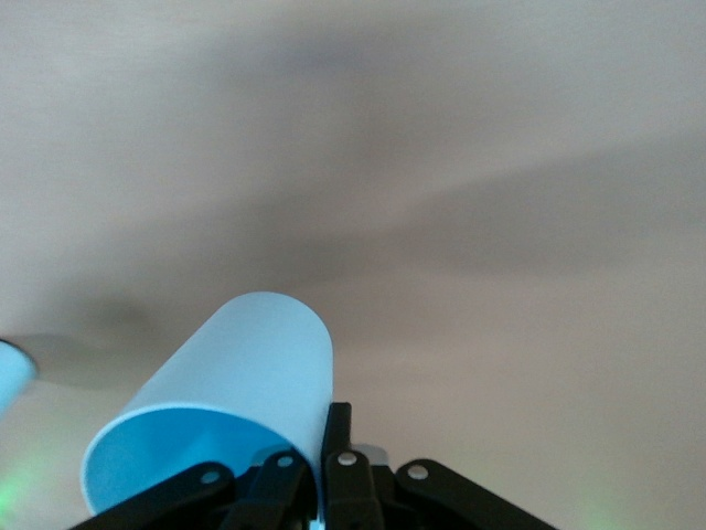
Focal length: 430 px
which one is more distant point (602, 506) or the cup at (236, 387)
point (602, 506)
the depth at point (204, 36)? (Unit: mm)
236
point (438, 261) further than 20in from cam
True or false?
false
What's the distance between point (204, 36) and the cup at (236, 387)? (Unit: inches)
8.0
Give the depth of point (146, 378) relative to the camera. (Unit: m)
0.429
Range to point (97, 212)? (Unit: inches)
12.6
